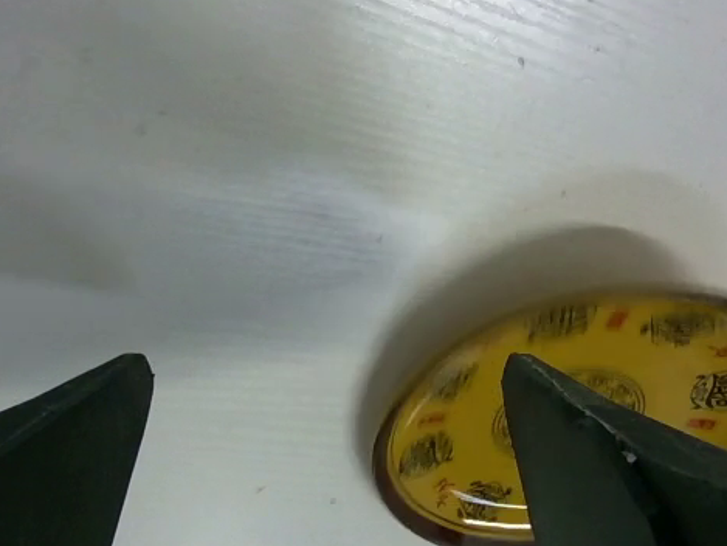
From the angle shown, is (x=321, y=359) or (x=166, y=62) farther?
(x=321, y=359)

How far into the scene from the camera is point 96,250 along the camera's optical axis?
5.84 inches

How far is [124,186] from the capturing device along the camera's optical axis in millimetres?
142

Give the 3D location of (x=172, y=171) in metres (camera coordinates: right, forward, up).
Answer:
(-0.045, 0.143, 0.024)

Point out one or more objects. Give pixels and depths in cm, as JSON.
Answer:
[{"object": "amber plate", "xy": [671, 376], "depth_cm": 21.4}]

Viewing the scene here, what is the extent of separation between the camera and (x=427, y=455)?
0.216m

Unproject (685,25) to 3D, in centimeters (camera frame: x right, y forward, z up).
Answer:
(8.1, 15.7, 6.3)

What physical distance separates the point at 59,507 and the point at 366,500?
14.8 cm

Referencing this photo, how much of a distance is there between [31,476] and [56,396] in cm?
2.0

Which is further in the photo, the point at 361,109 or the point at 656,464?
the point at 361,109

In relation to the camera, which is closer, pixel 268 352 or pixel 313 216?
pixel 313 216

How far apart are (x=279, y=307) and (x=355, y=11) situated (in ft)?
0.261

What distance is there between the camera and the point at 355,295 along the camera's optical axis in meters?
0.176

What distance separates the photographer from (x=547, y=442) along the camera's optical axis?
117mm

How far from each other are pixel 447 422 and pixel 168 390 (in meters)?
0.094

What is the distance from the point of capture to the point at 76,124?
0.431 ft

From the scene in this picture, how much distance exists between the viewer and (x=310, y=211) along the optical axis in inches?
6.21

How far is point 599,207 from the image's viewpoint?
0.182 m
